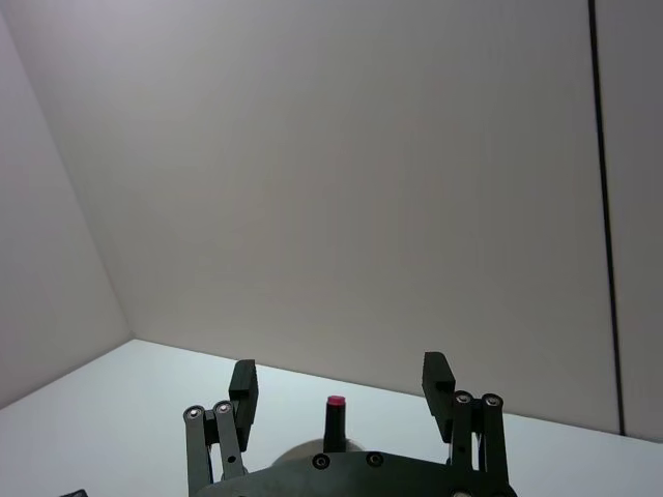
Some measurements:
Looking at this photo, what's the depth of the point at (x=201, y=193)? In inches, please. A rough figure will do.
24 in
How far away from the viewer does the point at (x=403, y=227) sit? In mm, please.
450 mm
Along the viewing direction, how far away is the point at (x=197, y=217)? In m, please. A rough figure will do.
0.65 m
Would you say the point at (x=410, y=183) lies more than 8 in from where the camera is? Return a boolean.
true
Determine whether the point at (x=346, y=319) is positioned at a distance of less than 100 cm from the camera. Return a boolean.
true
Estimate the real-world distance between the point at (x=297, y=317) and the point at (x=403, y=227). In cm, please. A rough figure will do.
24 cm
